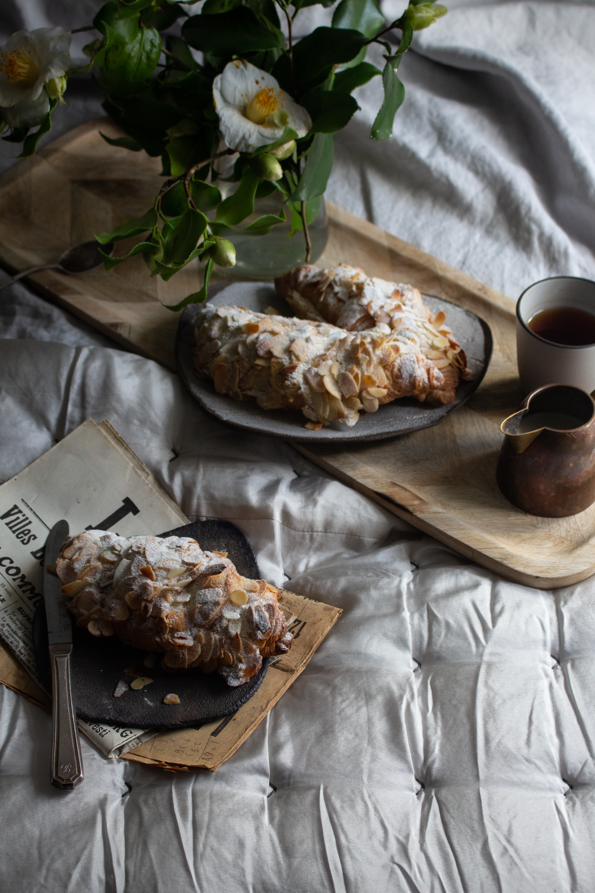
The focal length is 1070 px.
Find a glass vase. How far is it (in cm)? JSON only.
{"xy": [276, 242], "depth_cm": 98.9}
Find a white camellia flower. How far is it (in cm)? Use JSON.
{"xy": [254, 107], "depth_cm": 81.6}
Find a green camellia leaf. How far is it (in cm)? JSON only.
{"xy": [229, 33], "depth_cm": 82.7}
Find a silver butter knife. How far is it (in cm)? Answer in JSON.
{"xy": [60, 673], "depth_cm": 73.3}
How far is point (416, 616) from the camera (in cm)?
77.5
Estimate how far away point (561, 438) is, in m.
0.773
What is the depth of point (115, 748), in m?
0.720
